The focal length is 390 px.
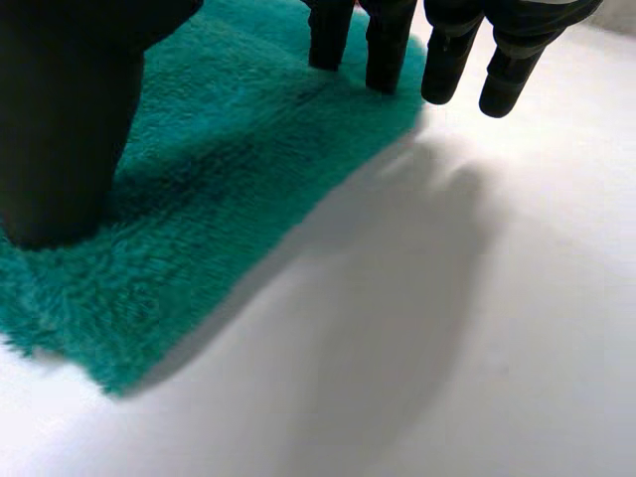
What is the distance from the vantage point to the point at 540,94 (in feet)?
0.915

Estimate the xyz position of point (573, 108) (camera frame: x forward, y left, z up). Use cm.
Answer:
(26.8, -17.9, 8.7)

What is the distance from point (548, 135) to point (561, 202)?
2.79 inches

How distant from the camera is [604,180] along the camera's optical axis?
0.644ft

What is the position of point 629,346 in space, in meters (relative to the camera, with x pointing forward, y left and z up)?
(0.126, -0.102, -0.036)

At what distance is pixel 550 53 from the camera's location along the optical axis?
1.241 feet

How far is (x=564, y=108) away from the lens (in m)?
0.265

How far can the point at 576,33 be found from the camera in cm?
48.6

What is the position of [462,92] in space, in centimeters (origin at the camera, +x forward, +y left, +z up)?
(25.1, -9.5, 9.2)

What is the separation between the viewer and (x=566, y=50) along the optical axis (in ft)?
1.317

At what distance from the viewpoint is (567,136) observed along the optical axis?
0.231 meters

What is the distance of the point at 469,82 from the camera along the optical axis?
0.881 feet

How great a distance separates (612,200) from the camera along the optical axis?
0.601 ft
